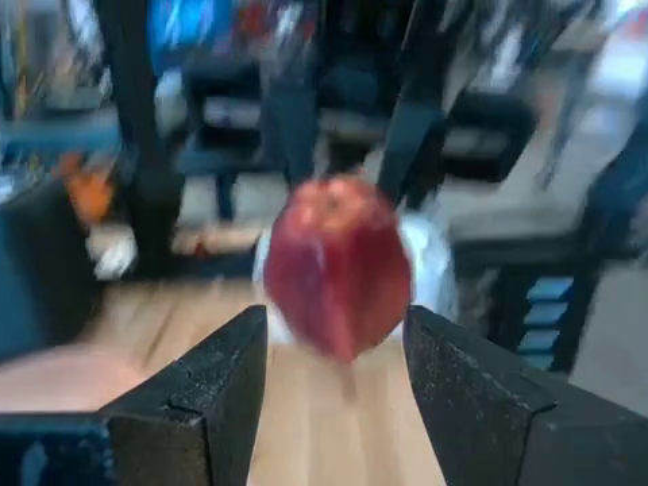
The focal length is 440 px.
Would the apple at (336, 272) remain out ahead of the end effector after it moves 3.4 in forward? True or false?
False
